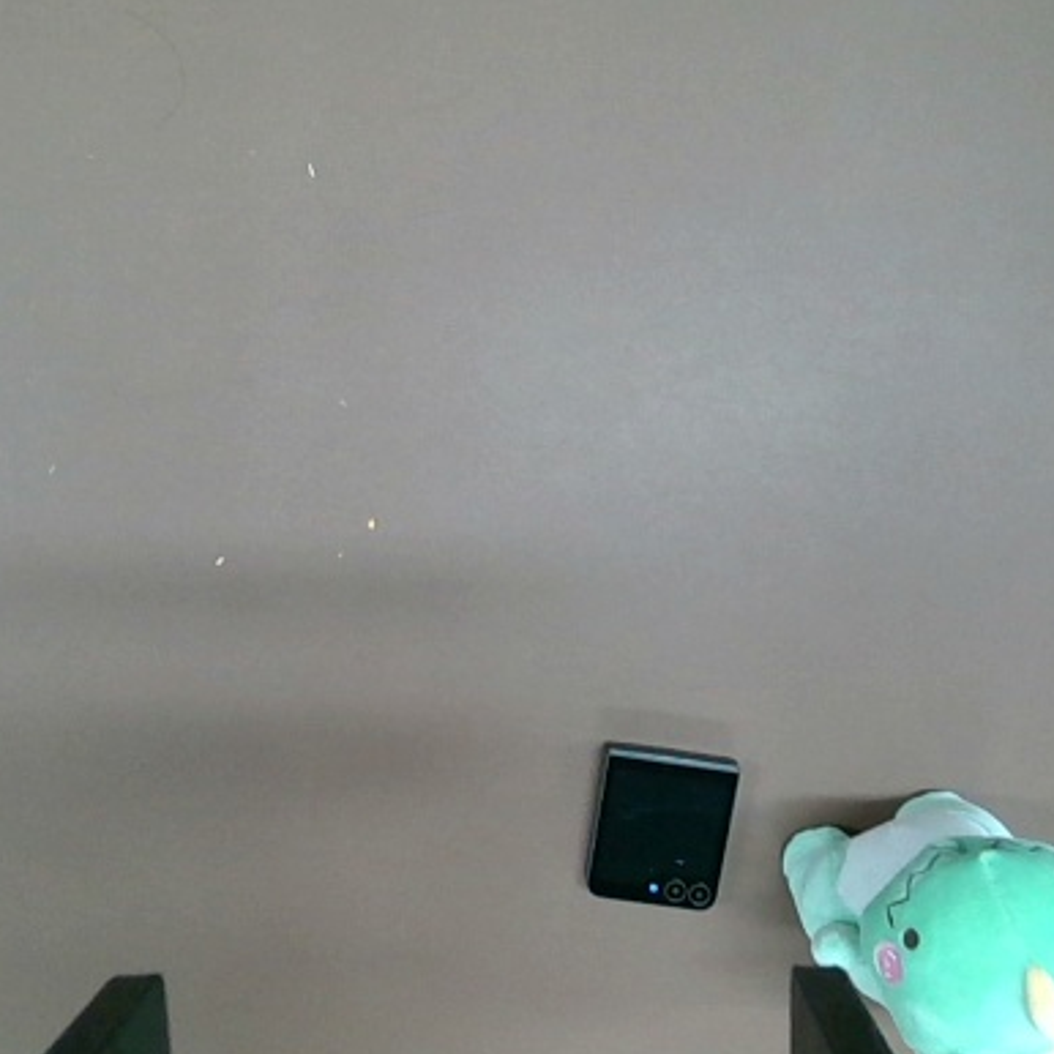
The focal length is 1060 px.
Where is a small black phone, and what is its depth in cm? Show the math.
Pixel: (659, 825)
Opposite edges: (652, 902), (672, 750)
Size in pixels = √((672 - 652)² + (902 - 750)²) = 153 px
Actual size ≈ 8.3 cm
Distance = focal length × actual size / size in pixels = 1060 × 8.3 / 153 = 57.5 cm
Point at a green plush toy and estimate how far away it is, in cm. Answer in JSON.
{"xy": [981, 970], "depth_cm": 40.1}
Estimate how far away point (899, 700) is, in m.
0.561
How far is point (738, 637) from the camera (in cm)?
55.6
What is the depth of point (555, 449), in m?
0.543
